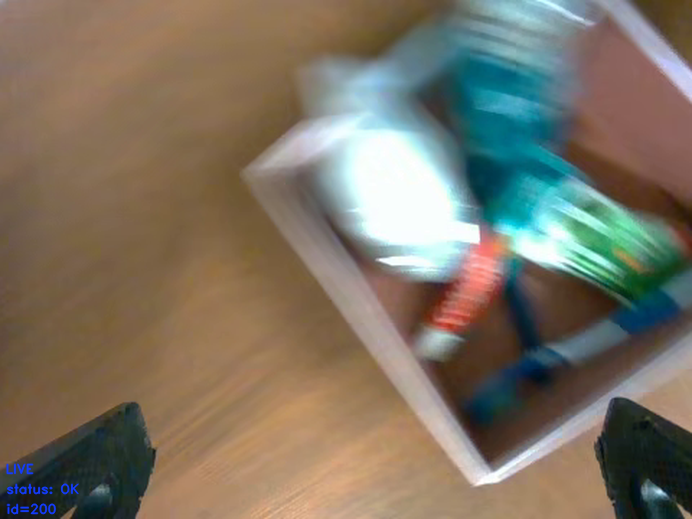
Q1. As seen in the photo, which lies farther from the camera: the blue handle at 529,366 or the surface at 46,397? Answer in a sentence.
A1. For the blue handle at 529,366 versus the surface at 46,397, the deeper object is the surface at 46,397.

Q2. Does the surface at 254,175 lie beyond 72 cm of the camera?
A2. nope

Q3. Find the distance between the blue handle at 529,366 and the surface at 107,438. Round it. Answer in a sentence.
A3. The estimated distance from the surface at 107,438 to the blue handle at 529,366 is 27 cm.

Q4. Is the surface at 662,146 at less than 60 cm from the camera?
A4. yep

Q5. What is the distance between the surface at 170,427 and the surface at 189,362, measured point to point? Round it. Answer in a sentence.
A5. Measured point to point, the surface at 170,427 and the surface at 189,362 are 5 cm apart.

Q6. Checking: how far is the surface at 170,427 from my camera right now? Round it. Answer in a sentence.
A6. From where the picture was taken, the surface at 170,427 is about 35 cm away.

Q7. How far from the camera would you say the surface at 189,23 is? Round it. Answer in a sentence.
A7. From the look of it, the surface at 189,23 is 38 cm from the camera.

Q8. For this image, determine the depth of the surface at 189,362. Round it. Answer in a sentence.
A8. From the viewpoint of this photo, the surface at 189,362 is 35 cm away.

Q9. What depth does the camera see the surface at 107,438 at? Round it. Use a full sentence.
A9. The distance between the camera and the surface at 107,438 comes out to 8 cm.

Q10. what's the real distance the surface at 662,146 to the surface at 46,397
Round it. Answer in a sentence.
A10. Between the surface at 662,146 and the surface at 46,397, the distance is 47 cm.

